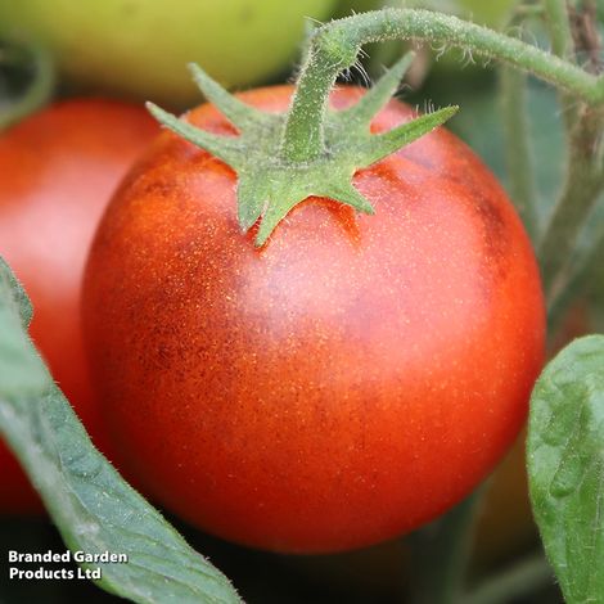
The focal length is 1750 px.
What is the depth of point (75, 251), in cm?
29.7
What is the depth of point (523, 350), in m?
0.255
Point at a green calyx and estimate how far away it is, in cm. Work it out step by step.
Position in the image: (294, 157)
Opposite edges: (166, 126), (454, 113)
Span in the image = sqrt((454 - 166)^2 + (126 - 113)^2) = 288 px
True span: about 4.2 cm
Distance from the camera = focal length * true span / span in the image = 1750 * 4.2 / 288 = 25.5 cm
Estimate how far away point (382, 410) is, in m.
0.241
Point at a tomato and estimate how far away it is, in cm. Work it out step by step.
Position in the image: (311, 341)
Opposite edges: (91, 352), (542, 329)
Span in the image = sqrt((542 - 91)^2 + (352 - 329)^2) = 452 px
True span: about 6.4 cm
Distance from the camera = focal length * true span / span in the image = 1750 * 6.4 / 452 = 24.8 cm
